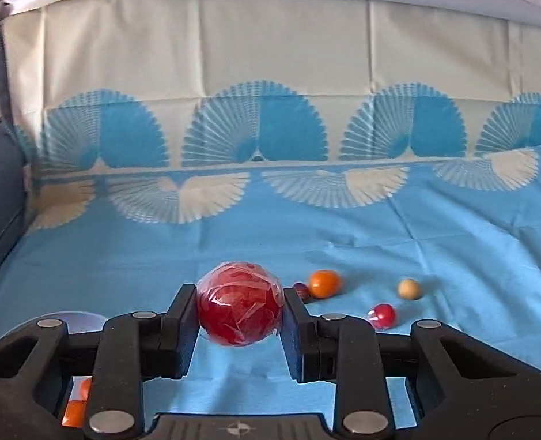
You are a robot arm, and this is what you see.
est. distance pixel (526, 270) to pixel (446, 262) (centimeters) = 12.0
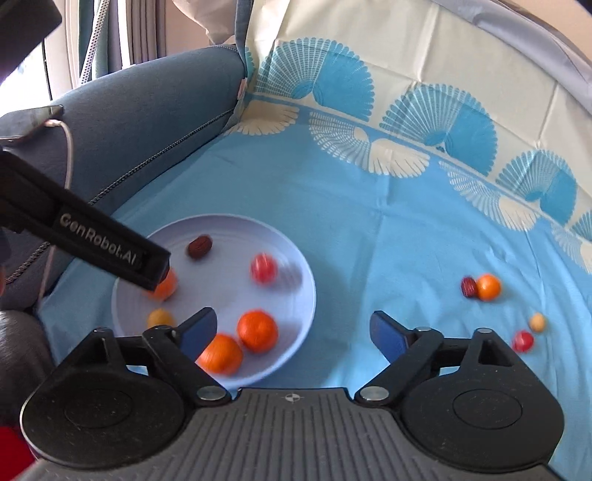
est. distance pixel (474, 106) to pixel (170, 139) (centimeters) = 59.7
